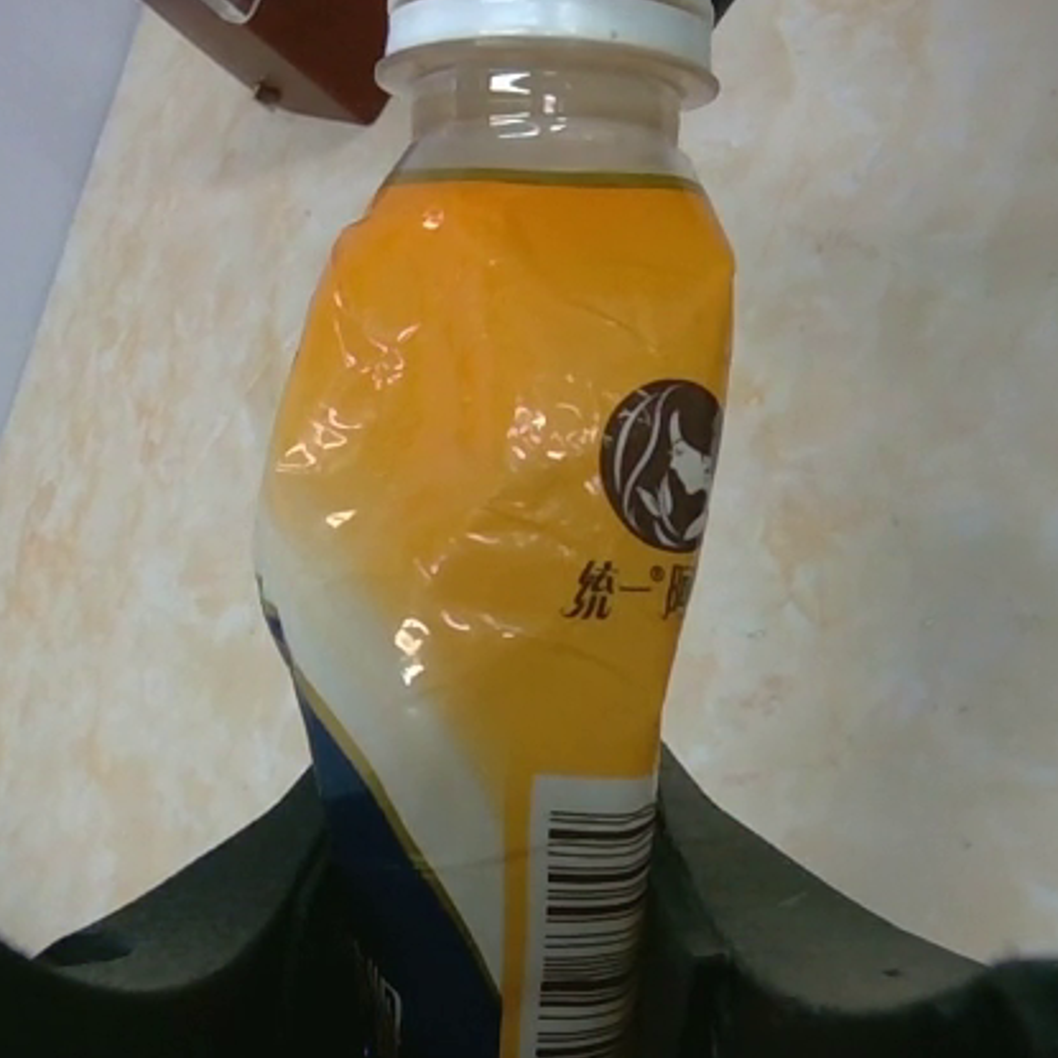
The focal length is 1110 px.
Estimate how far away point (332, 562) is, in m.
0.087
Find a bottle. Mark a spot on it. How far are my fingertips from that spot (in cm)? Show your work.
Where the fingertips would meet: pixel (497, 740), depth ≈ 14.9 cm
Bottle: pixel (506, 393), depth ≈ 8.2 cm
Forward = object depth - fingertip depth = 8.2 - 14.9 = -6.7 cm
Right of the fingertips ≈ 0.1 cm
Down from the fingertips ≈ -3.4 cm
Distance = √(forward² + right² + down²) = √((-6.7)² + 0.1² + (-3.4)²) = 7.5 cm
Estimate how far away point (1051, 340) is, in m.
0.262
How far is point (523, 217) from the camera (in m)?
0.086
